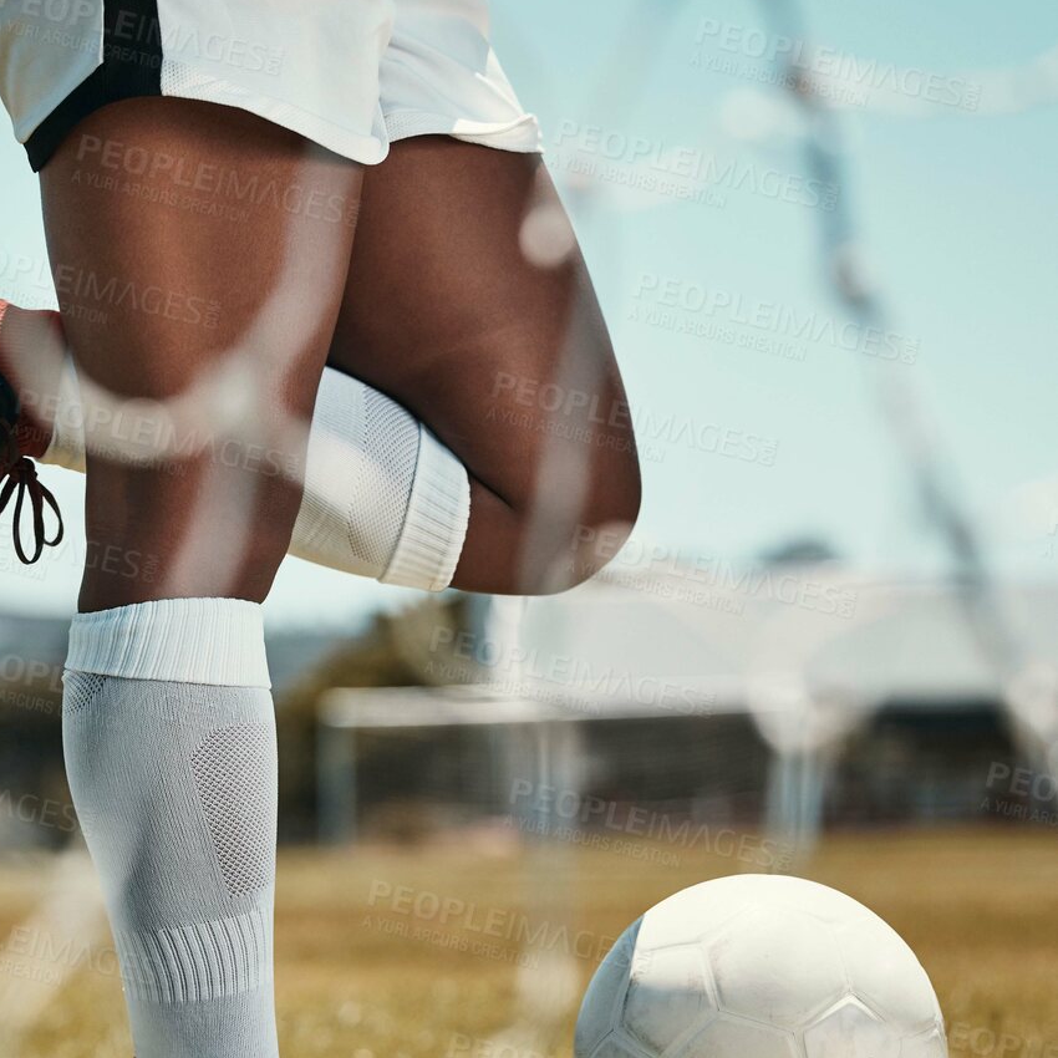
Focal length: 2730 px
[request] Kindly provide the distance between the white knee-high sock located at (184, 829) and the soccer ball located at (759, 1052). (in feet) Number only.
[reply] 1.3
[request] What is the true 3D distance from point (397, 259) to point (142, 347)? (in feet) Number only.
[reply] 0.8
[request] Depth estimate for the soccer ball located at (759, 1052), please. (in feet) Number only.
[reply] 5.4
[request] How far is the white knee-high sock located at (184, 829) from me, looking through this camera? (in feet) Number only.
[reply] 5.0
